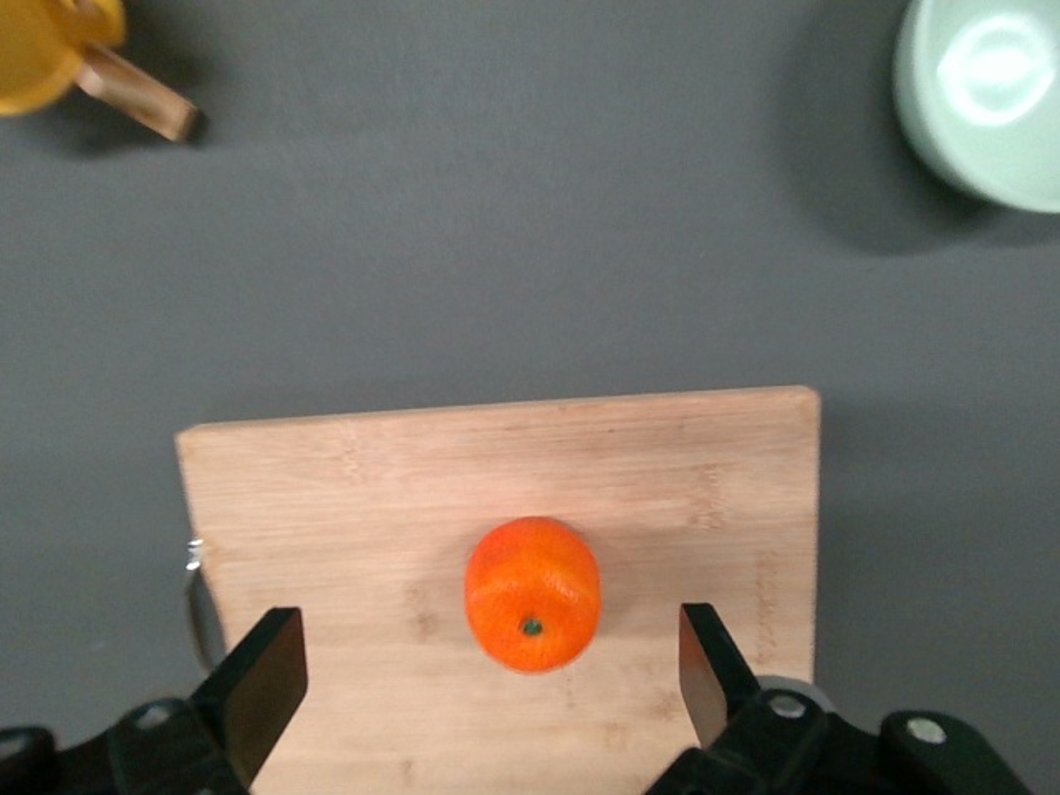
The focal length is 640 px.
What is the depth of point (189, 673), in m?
0.374
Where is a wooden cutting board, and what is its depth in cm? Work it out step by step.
Pixel: (351, 517)
Opposite edges: (223, 619), (813, 584)
Span in the image = √((813 - 223)² + (619 - 584)²) = 591 px
Actual span ≈ 32.4 cm
Distance = focal length · actual span / span in the image = 640 · 32.4 / 591 = 35.1 cm
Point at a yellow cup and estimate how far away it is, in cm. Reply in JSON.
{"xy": [45, 33], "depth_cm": 24.9}
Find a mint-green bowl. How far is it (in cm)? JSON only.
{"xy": [978, 62], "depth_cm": 28.7}
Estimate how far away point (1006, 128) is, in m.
0.290
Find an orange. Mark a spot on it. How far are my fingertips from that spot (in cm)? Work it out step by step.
Where the fingertips would meet: at (494, 647), depth ≈ 16.4 cm
Orange: at (532, 583), depth ≈ 28.9 cm
Ahead = object depth - fingertip depth = 28.9 - 16.4 = 12.5 cm
Right of the fingertips ≈ 0.9 cm
Down from the fingertips ≈ 1.9 cm
Total distance = √(ahead² + right² + down²) = √(12.5² + 0.9² + 1.9²) = 12.7 cm
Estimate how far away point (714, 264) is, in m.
0.319
